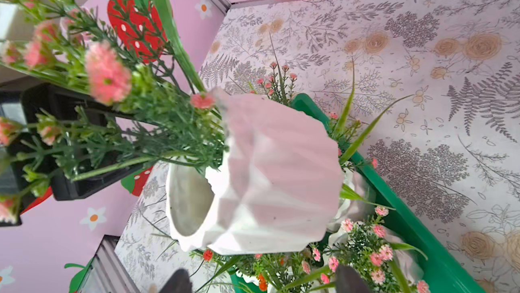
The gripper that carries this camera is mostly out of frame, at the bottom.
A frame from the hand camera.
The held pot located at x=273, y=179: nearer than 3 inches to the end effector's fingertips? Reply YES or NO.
YES
